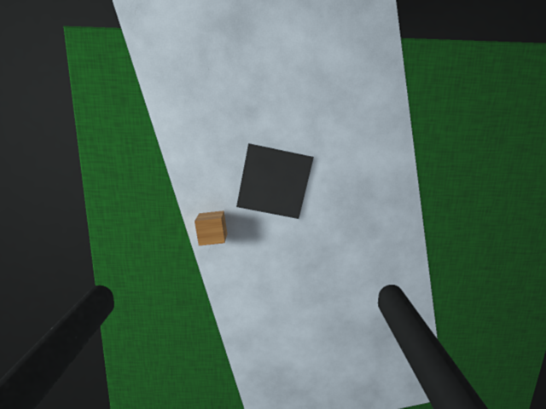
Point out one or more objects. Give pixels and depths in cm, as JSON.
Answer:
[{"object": "tile", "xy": [274, 181], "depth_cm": 38.3}, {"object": "cube", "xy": [211, 227], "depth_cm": 36.8}]

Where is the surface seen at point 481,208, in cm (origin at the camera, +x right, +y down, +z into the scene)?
(24.3, 0.4, 40.2)

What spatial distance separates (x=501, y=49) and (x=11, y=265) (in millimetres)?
1531

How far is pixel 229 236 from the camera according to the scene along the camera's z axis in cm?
40.2

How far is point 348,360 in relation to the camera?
1.486 ft

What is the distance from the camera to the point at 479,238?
413 millimetres

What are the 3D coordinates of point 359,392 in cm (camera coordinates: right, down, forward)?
(11.7, 25.4, 46.8)

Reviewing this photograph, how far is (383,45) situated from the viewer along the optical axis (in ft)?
1.152

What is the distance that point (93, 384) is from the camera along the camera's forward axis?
1401mm

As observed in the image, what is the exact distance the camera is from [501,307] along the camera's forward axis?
0.439 meters

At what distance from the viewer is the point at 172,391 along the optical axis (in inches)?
18.08

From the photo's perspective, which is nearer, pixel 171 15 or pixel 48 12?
pixel 171 15

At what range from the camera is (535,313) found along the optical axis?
17.46 inches

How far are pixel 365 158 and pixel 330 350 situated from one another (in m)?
0.251

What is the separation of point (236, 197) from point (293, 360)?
23.0 centimetres

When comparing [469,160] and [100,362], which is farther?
[100,362]

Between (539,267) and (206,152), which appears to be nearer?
(206,152)

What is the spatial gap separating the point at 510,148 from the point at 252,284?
331 millimetres
